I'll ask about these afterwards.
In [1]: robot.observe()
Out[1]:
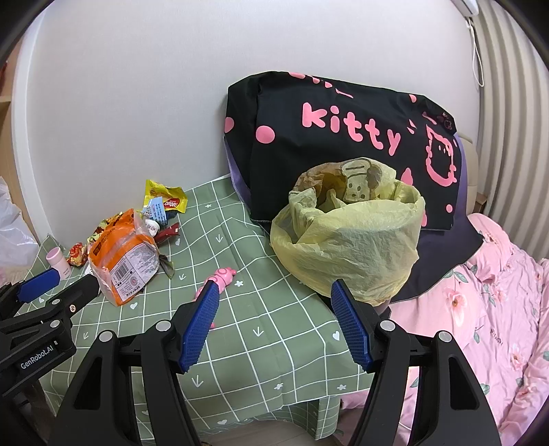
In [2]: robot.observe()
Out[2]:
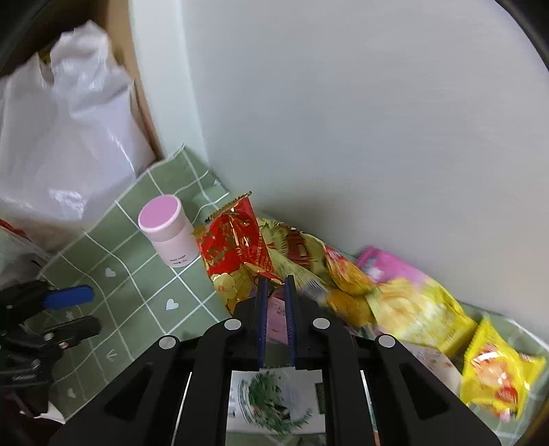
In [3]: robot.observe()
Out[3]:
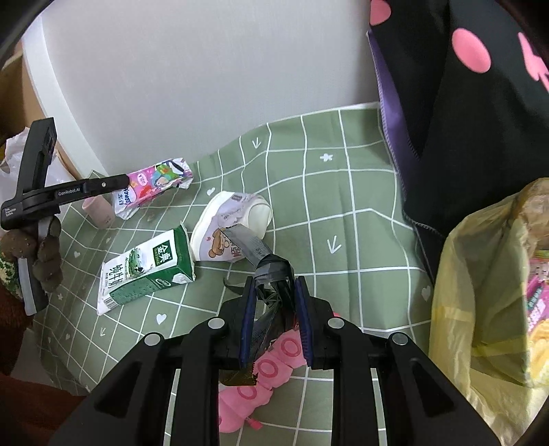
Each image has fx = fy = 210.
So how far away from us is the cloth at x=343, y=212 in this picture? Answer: 17.8 centimeters
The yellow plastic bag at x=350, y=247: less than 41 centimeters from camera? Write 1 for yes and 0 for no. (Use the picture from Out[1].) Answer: 1
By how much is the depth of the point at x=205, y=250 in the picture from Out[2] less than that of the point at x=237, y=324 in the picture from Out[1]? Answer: 11.1 centimeters
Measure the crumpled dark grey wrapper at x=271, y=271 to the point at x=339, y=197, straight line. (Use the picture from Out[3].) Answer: 10.5 centimeters
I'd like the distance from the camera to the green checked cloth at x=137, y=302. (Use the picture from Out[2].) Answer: 19.0 centimeters
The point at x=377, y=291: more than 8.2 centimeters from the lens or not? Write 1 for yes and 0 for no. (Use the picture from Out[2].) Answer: 1
